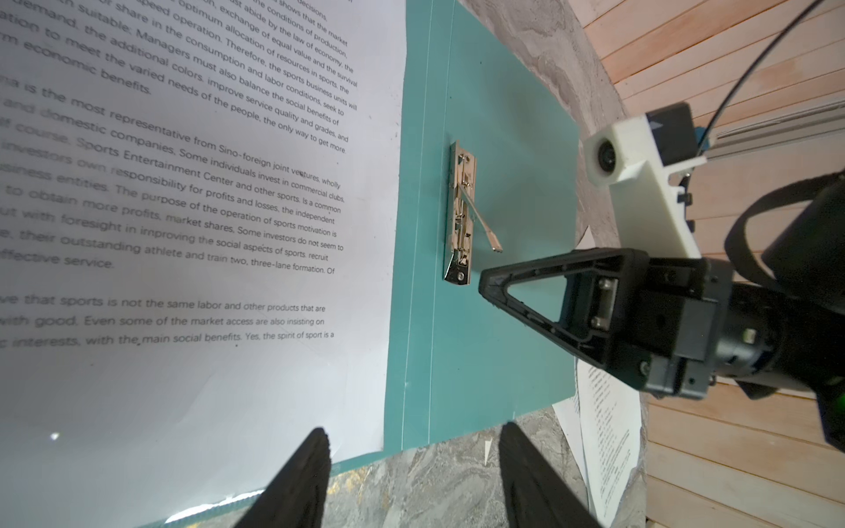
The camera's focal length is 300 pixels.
The metal clip at (464, 163) remains still. In the picture, must the teal folder at (476, 371) travel down or up to get to it?
Answer: up
which direction does the teal folder at (476, 371) need to go to line up with the gripper, right or left as seen in the picture?
Answer: left
Relative to the metal clip at (464, 163), is the gripper on the right or the left in this photo?
Answer: left
